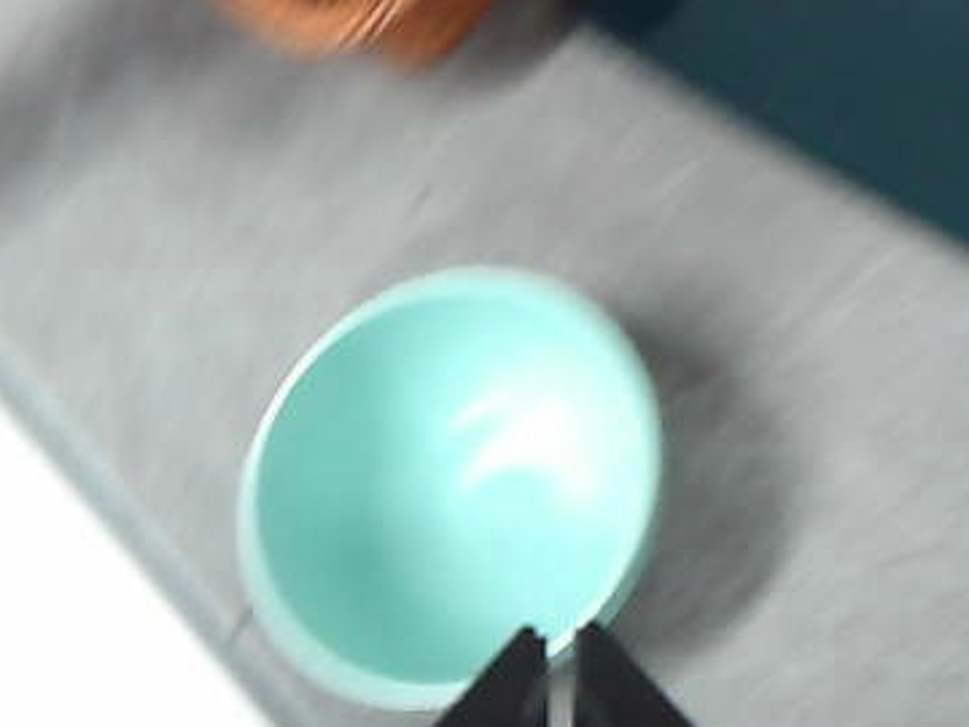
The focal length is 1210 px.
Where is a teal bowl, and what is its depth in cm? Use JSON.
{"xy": [453, 483], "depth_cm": 38.1}
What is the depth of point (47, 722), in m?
0.398
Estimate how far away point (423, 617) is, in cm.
35.5
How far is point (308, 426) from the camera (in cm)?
35.8
